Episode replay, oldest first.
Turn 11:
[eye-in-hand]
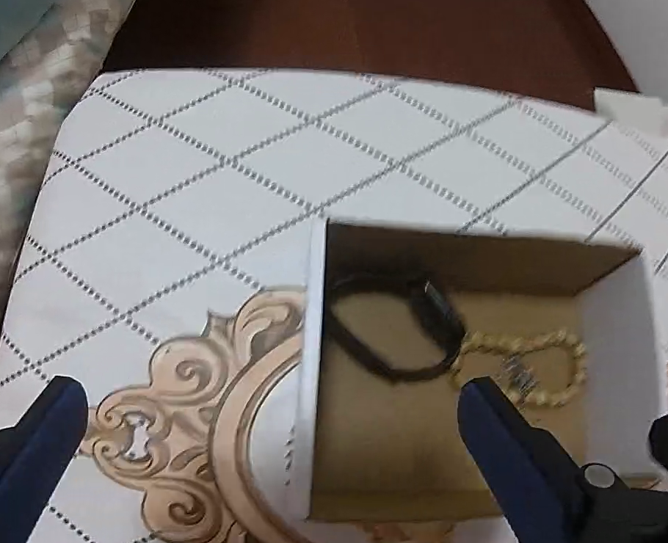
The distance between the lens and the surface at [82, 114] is 10.6 in.
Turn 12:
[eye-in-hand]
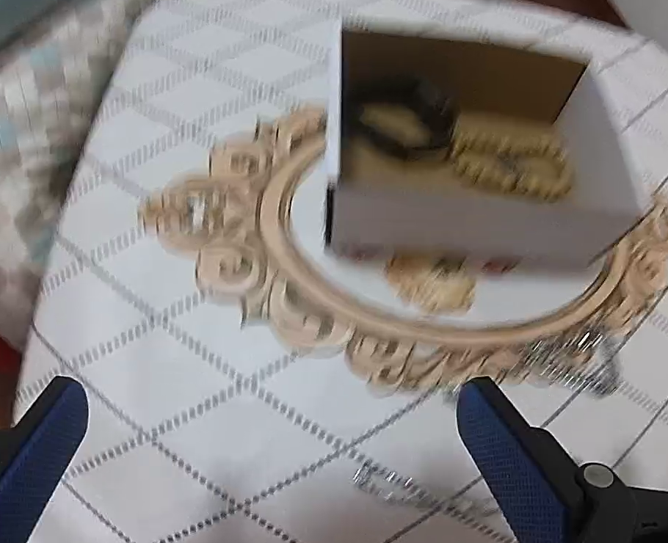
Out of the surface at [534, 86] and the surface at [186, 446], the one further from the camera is the surface at [534, 86].
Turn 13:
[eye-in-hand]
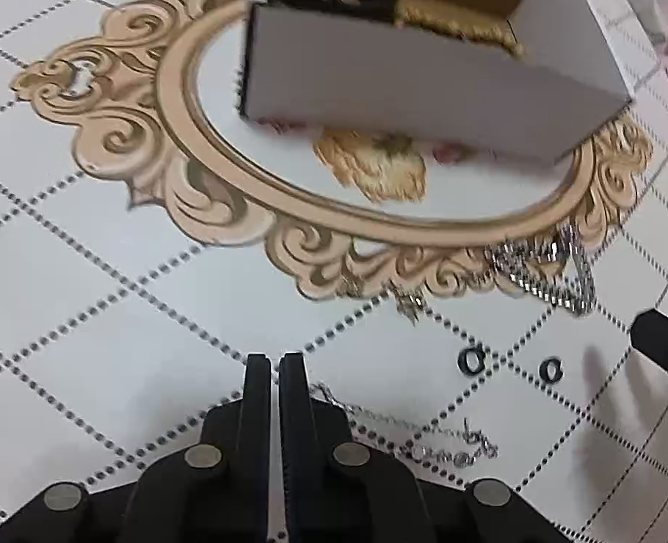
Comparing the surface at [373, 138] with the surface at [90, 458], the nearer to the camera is the surface at [90, 458].
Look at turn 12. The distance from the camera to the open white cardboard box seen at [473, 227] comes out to 9.1 in.
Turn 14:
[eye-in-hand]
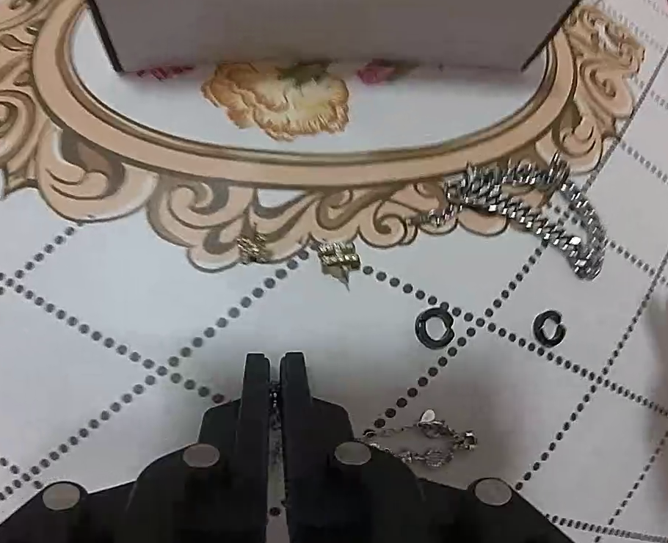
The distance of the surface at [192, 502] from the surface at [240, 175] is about 4.2 in.
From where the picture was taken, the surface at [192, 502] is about 2.7 in away.
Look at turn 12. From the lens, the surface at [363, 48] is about 10.1 in away.
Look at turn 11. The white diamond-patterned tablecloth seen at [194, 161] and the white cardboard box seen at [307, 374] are 6.6 in apart.
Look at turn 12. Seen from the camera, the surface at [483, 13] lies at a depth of 14.0 in.
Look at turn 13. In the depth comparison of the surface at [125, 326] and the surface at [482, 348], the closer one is the surface at [125, 326].
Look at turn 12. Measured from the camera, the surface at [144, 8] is 15.3 in away.
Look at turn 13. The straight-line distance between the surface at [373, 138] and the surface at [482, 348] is 4.3 in.
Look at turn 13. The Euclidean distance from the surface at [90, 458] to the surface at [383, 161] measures 7.1 in.
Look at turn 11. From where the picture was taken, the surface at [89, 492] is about 7.5 in away.
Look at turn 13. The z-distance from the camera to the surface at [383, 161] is 8.1 in.
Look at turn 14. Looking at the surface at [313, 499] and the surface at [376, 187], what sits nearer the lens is the surface at [313, 499].
